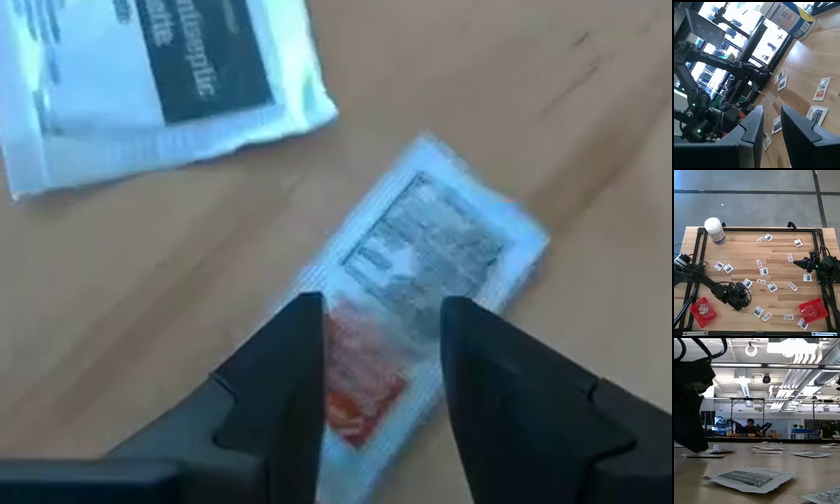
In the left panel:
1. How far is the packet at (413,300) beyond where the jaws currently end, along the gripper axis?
1.4 cm.
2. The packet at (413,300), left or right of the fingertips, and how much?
Right by 0.5 cm.
